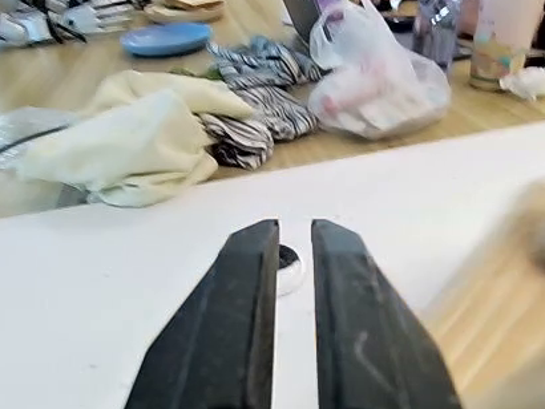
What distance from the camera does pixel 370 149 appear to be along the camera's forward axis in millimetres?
432

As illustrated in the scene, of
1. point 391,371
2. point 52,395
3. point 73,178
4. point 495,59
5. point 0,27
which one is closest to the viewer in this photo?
point 391,371

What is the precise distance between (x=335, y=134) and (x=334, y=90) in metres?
0.051

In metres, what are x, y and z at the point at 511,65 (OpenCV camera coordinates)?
(0.308, -0.179, 0.506)

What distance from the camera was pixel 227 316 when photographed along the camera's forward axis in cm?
6.6

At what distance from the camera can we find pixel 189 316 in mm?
67

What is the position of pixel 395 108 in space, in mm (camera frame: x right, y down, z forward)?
(141, -111, 454)

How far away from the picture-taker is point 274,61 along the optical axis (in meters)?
0.588

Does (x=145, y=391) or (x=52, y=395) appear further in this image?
(x=52, y=395)

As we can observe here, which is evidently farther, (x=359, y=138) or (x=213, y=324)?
(x=359, y=138)

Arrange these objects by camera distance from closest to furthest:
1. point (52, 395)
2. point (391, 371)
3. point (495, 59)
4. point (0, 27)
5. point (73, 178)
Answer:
point (391, 371), point (52, 395), point (73, 178), point (495, 59), point (0, 27)

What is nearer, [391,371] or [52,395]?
[391,371]

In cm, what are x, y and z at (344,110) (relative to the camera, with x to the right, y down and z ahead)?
(8.4, -10.9, 45.9)

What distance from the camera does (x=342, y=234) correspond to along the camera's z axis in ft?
0.273

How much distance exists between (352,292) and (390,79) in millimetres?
445

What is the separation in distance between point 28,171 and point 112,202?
8.9 centimetres

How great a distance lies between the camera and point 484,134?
0.404m

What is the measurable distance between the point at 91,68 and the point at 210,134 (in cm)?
45.5

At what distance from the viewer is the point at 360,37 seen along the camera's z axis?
470 millimetres

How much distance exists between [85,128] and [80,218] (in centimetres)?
8.5

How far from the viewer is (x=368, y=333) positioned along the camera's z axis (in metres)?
0.062

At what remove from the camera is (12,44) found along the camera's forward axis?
0.948 m
